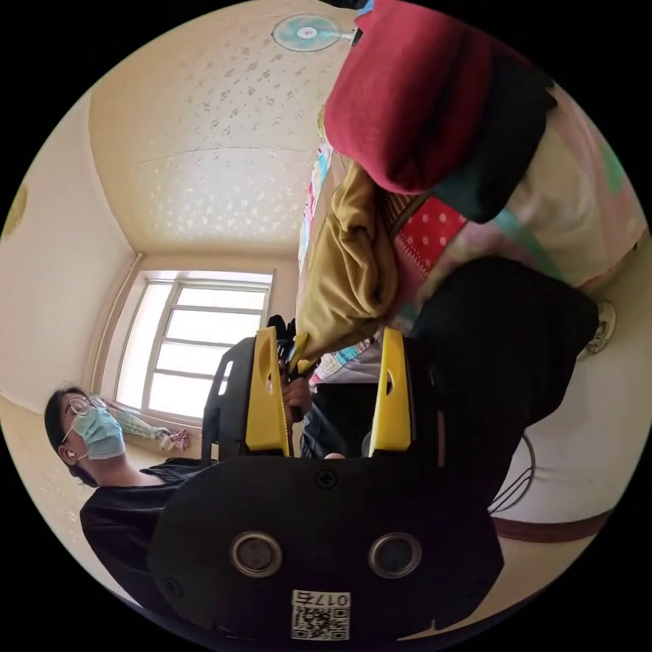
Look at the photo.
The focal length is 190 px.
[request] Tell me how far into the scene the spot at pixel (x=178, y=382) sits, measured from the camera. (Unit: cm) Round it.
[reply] Estimated at 172cm.
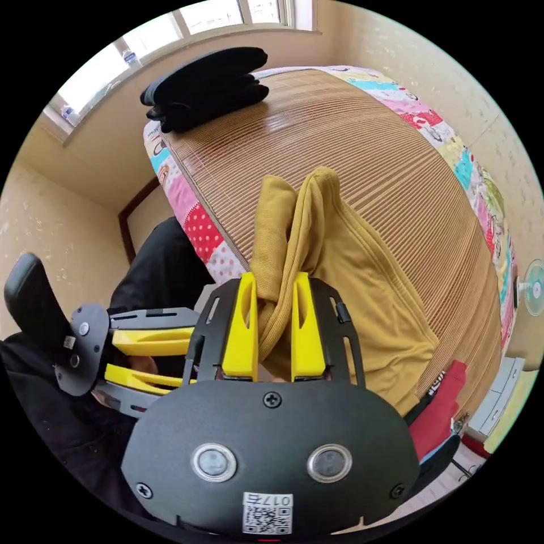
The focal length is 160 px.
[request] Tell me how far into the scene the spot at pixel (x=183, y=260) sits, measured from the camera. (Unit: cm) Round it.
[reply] Estimated at 36cm.
